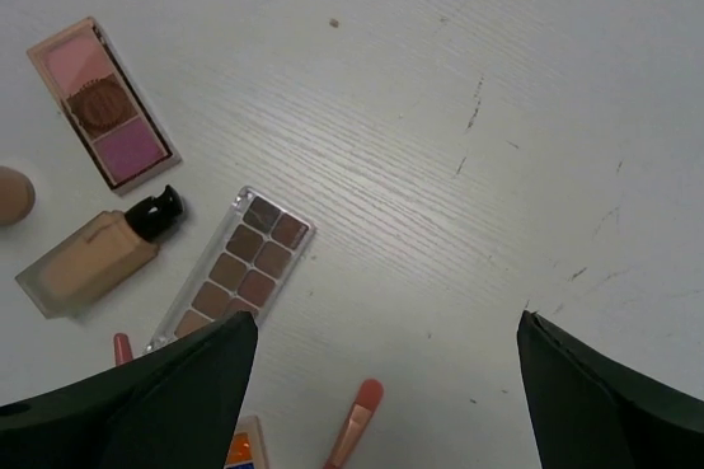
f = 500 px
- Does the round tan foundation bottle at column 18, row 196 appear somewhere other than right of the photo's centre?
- yes
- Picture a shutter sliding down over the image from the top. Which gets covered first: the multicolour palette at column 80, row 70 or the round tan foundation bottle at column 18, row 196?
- the multicolour palette
